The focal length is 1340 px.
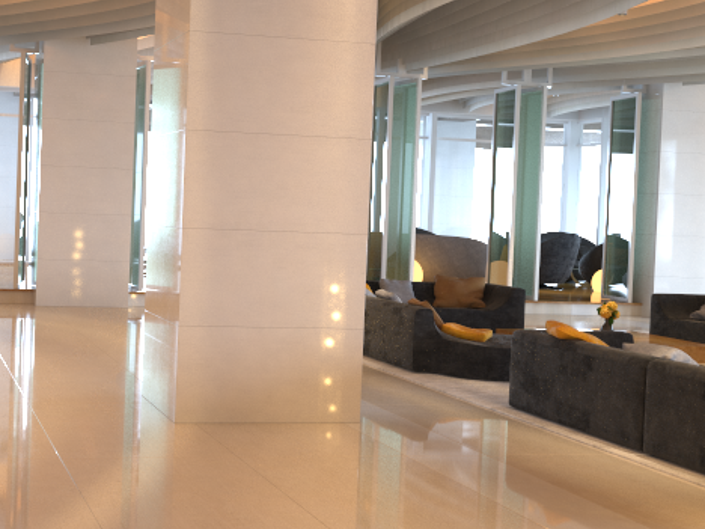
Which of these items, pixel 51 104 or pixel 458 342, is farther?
pixel 51 104

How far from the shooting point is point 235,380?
8598mm

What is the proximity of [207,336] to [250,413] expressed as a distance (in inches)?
23.1

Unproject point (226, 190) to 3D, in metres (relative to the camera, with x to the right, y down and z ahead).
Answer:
(-0.81, -0.47, 8.52)

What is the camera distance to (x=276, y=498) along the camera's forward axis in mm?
6431

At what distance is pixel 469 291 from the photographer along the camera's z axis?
1627 centimetres

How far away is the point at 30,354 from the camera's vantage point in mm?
11881

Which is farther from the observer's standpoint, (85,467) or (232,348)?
(232,348)

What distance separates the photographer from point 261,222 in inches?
339

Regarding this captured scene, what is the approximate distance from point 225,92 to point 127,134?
9629 mm

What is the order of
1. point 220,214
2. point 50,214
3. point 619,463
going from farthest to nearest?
point 50,214, point 220,214, point 619,463

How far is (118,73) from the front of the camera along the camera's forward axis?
17759 mm

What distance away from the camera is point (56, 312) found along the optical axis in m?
16.6

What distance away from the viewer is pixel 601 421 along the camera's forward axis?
858cm

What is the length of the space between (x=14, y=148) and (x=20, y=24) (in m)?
7.93

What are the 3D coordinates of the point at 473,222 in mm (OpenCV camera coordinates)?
(2483, -873, 27892)

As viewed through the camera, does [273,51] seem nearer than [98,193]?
Yes

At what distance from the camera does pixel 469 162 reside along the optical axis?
1095 inches

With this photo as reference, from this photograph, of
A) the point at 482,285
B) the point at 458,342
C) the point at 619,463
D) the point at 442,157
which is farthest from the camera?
the point at 442,157

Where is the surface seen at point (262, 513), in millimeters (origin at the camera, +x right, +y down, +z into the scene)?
(-411, 1134, 6093)

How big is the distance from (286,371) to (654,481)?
2489 millimetres

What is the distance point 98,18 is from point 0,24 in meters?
1.86

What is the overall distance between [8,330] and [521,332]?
646cm
